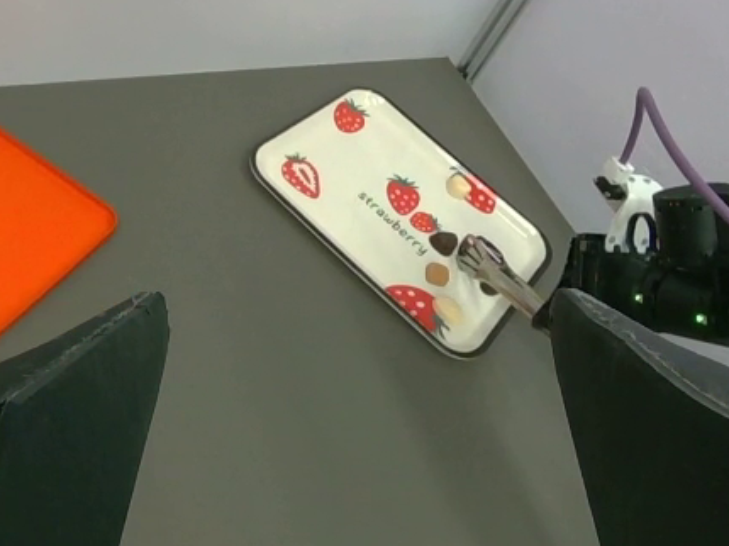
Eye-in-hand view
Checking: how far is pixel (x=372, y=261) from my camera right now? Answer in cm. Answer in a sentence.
The picture puts pixel (x=372, y=261) at a depth of 76.3 cm.
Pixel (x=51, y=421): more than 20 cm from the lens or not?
No
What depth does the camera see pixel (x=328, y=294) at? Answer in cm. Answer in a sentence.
The z-distance from the camera to pixel (x=328, y=294) is 72.0 cm.
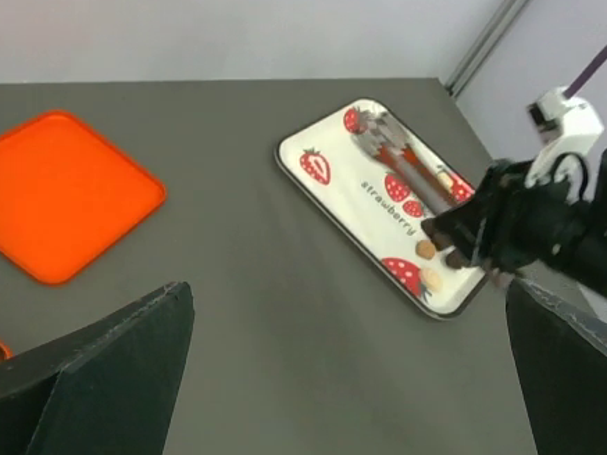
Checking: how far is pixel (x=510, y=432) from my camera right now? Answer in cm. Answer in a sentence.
The picture puts pixel (x=510, y=432) at a depth of 66.4 cm.
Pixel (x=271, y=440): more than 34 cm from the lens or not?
Yes
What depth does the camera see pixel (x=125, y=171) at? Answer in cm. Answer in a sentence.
The z-distance from the camera to pixel (x=125, y=171) is 68.7 cm.
